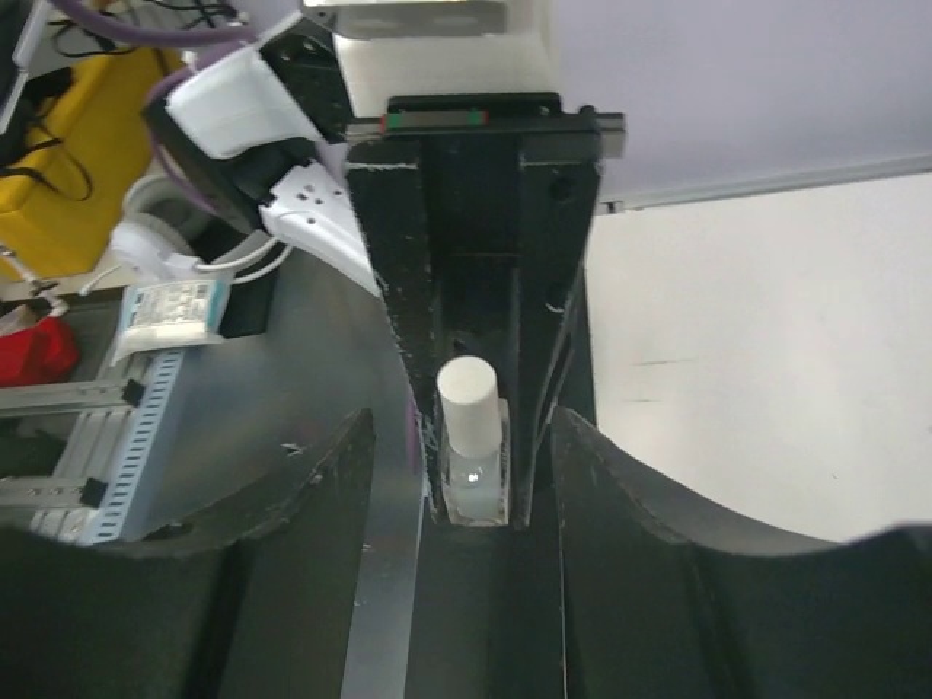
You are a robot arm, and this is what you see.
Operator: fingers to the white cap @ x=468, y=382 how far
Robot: 11 mm
